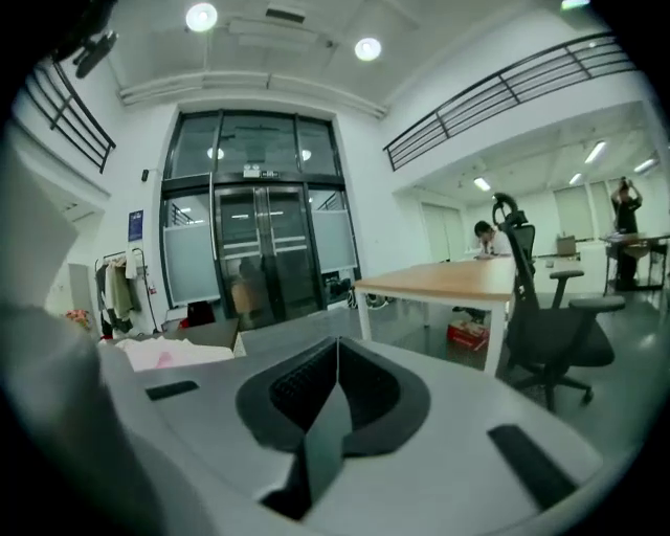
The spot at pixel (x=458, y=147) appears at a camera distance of 2.02 m.
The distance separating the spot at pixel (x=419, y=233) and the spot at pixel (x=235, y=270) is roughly 4.28 m.
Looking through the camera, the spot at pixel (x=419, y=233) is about 3.94 m away.
